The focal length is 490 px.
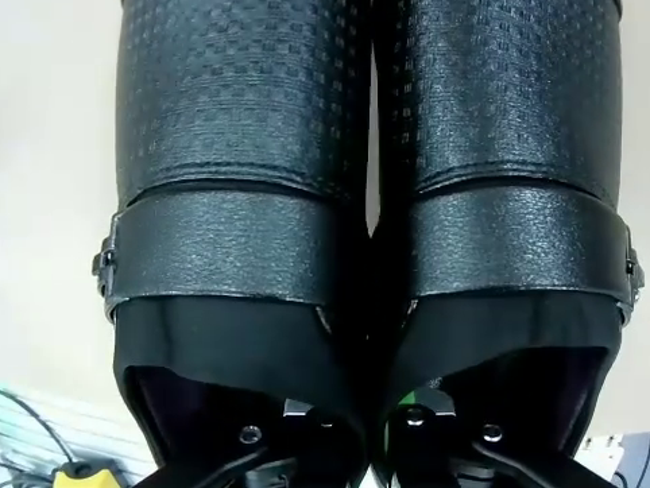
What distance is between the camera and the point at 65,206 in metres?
0.267

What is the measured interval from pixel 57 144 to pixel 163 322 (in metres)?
0.207

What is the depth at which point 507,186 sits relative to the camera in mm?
96

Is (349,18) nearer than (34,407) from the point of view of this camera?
Yes

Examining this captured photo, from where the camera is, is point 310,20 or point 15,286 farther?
point 15,286

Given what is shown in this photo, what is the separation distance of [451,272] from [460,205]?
0.047 feet

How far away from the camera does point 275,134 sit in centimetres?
10.3

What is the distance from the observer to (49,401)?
0.518 meters

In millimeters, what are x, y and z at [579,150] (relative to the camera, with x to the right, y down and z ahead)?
(57, -21, 99)

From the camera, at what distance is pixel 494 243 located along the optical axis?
0.096 meters

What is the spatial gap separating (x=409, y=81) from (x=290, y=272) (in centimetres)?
5.2

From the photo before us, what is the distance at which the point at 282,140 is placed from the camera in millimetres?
104

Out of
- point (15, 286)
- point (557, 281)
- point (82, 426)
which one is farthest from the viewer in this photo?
point (82, 426)

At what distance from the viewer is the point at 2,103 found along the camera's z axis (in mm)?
246

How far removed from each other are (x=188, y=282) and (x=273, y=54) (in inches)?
2.07

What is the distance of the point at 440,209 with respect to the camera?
102 mm

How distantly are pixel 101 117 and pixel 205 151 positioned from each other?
178 millimetres

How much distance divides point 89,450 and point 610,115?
64.2 centimetres

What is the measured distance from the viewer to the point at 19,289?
29.3 cm

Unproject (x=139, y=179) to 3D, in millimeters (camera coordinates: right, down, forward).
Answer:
(-44, -15, 111)

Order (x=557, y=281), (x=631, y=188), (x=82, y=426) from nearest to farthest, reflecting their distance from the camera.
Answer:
(x=557, y=281)
(x=631, y=188)
(x=82, y=426)

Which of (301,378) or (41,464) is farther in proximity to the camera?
(41,464)

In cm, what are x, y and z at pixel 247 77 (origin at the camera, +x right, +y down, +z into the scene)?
(-1.7, -3.6, 10.2)
